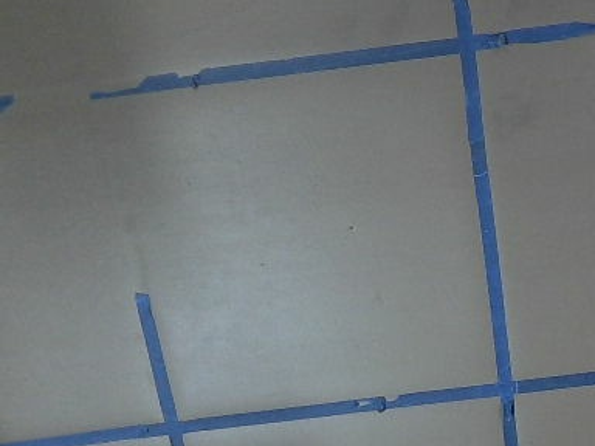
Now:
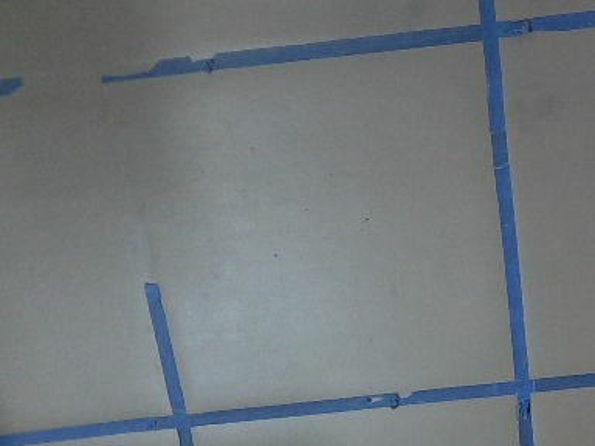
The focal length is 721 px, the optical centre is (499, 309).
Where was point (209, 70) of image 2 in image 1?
[195, 85]
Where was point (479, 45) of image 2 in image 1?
[457, 58]
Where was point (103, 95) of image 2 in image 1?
[92, 111]
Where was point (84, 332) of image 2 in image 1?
[77, 342]
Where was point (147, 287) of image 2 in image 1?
[138, 297]
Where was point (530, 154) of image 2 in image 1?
[508, 162]
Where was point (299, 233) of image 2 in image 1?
[286, 242]
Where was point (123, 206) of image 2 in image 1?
[113, 219]
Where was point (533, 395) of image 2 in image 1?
[517, 397]
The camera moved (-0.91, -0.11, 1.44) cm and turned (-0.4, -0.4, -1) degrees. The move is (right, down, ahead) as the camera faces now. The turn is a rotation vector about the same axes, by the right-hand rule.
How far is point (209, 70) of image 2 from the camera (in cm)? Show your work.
Match in image 1: (195, 85)
Lens distortion: small
With the camera's turn undone = (195, 85) rotated by (0.4, 0.4, 1) degrees = (204, 75)
Disparity in x = 204 - 209 = -5 px, too small to triangulate
Depth: about 46.1 cm
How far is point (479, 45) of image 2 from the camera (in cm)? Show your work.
Match in image 1: (457, 58)
Lens distortion: small
With the camera's turn undone = (457, 58) rotated by (0.4, 0.4, 1) degrees = (466, 52)
Disparity in x = 466 - 479 = -13 px
Pixels from centre = 466 - 499 = -33 px
Depth = (focal length * move right - pixels from centre * move ahead) / disparity = (721 * (-0.91) - (-33) * 1.44) / (-13) = (-656.11 - (-47.52)) / (-13) = -608.59 / (-13) = 46.8 cm
